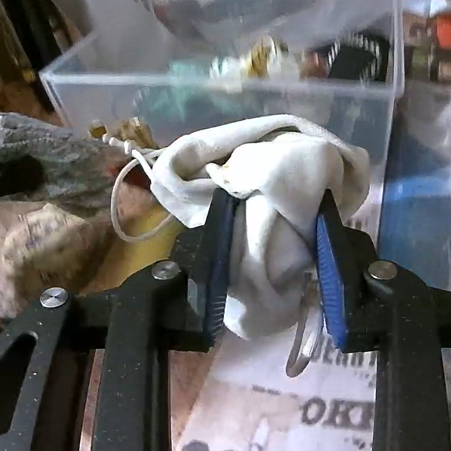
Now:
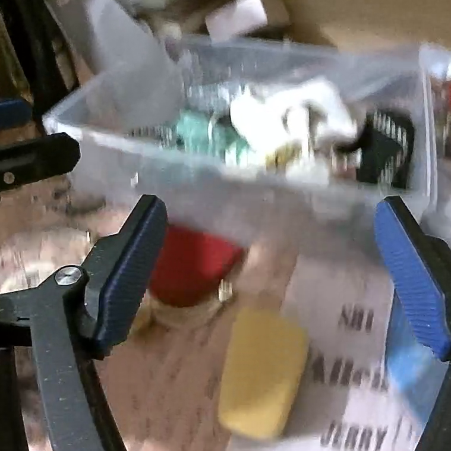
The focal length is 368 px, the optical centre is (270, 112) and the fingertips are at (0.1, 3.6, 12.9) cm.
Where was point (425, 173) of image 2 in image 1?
[393, 73]
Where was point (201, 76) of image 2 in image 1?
[189, 31]
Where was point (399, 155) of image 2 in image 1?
[373, 63]
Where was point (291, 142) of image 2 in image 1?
[264, 46]
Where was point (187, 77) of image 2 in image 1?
[176, 33]
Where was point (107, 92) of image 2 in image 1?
[100, 49]
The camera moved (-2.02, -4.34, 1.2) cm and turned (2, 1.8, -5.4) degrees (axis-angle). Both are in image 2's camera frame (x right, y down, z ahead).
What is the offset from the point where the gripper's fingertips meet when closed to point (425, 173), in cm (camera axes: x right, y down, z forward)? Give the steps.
In image 1: (393, 73)
Lens distortion: too large to triangulate
Depth ≈ 18.7 cm
Right of the camera ≈ 8.5 cm
Down from the camera ≈ 3.4 cm
Offset = (right, down, depth) - fingertips = (8.5, 3.4, 18.7) - (0.1, 3.6, 12.9) = (8.4, -0.2, 5.8) cm
Is that point where the fingertips would close? no
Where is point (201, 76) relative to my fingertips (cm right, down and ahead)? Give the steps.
In image 1: (189, 31)
Lens distortion: too large to triangulate
Depth ≈ 32.1 cm
Right of the camera = (x - centre x) * depth / focal length = (201 - 270) * 32.1 / 368 = -6.0 cm
Down from the camera = (y - centre y) * depth / focal length = (76 - 112) * 32.1 / 368 = -3.1 cm
Offset = (right, down, depth) - fingertips = (-6.0, -3.1, 32.1) - (0.1, 3.6, 12.9) = (-6.1, -6.7, 19.2) cm
Is that point where the fingertips would close? no
